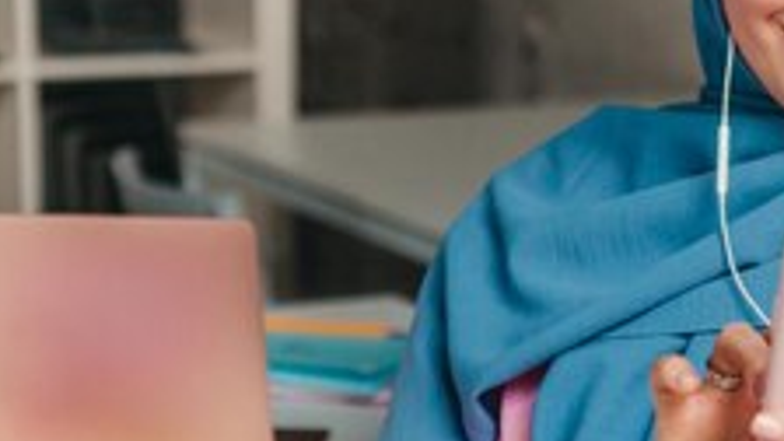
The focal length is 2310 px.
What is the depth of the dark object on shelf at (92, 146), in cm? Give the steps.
Endpoints: (43, 146), (178, 146)
Actual size ≈ 24.5 cm
Size in the image = 178 - 43 = 135 px
Distance = focal length * actual size / size in the image = 2310 * 24.5 / 135 = 419.2 cm
